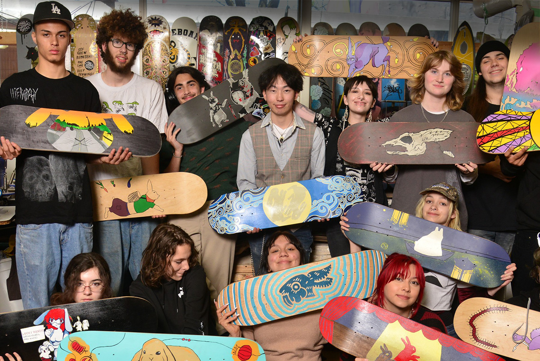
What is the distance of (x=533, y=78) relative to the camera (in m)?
2.23

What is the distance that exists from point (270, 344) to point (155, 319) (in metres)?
0.52

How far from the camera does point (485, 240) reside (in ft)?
6.81

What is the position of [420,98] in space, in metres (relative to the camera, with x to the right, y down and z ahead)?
(0.78, -0.42, 2.35)

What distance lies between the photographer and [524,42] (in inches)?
89.9

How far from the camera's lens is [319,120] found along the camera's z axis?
2.60 m

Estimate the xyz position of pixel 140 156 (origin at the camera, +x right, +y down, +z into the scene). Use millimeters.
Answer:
(-652, -120, 2287)

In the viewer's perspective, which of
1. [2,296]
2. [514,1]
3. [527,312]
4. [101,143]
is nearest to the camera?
[527,312]

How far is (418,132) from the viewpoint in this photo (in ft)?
7.48

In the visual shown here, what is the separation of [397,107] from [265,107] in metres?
1.54

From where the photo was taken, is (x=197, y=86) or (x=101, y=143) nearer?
(x=101, y=143)

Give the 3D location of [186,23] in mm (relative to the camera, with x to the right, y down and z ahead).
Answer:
(-622, -1164, 3373)

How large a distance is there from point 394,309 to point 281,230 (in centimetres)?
76

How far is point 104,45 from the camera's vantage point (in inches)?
97.8

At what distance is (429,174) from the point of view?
7.52ft

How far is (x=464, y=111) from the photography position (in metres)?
2.31

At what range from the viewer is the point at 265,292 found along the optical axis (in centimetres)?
200

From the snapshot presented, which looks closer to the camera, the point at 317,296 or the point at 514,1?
the point at 317,296

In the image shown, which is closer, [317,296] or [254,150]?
[317,296]

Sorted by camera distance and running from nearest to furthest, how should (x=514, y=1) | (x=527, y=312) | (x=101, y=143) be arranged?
(x=527, y=312), (x=101, y=143), (x=514, y=1)

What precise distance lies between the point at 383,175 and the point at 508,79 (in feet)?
2.53

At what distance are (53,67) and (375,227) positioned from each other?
5.46ft

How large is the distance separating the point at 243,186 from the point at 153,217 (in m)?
0.51
